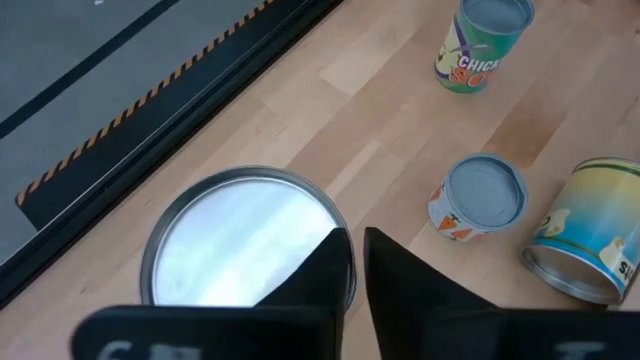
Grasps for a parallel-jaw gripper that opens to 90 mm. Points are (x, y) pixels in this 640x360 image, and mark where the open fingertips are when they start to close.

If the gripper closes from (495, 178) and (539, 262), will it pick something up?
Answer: No

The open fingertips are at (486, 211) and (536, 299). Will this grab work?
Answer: No

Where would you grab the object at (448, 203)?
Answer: [[438, 166], [506, 241]]

